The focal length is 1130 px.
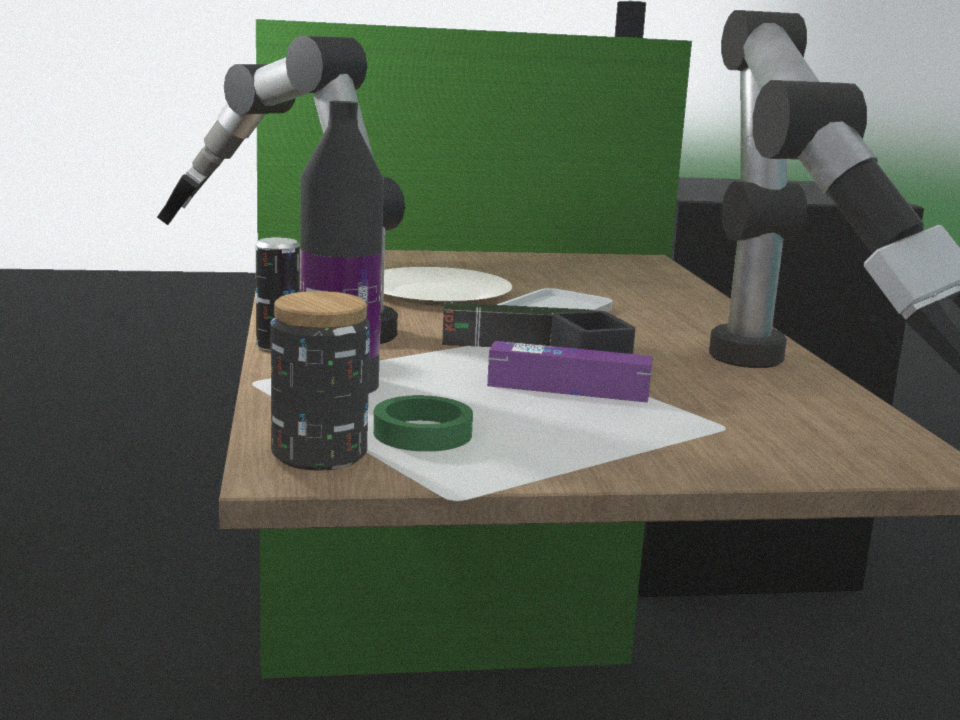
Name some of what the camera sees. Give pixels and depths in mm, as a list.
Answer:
- box [497, 324]: 1434 mm

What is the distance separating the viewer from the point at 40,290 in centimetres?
513.9

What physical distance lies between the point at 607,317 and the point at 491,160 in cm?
71.4

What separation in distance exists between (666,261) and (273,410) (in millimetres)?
1166

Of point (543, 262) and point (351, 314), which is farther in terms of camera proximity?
point (543, 262)

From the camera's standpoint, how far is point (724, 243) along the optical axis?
240.0 cm

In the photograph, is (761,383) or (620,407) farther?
(761,383)

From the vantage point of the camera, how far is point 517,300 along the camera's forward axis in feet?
5.413

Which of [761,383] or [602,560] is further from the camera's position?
[602,560]

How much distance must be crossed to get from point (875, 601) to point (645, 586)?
555 mm

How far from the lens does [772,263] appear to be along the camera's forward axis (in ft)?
4.569

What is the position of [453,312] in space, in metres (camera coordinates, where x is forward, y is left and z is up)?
(1.430, 0.034, 0.060)

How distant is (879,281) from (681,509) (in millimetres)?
268

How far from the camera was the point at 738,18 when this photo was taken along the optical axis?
1.368 meters

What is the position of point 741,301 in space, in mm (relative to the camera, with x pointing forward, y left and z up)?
(1411, -328, 73)

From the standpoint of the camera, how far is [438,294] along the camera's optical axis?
1.692 meters

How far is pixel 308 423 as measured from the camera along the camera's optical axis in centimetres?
100.5

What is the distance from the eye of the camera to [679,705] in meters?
2.212
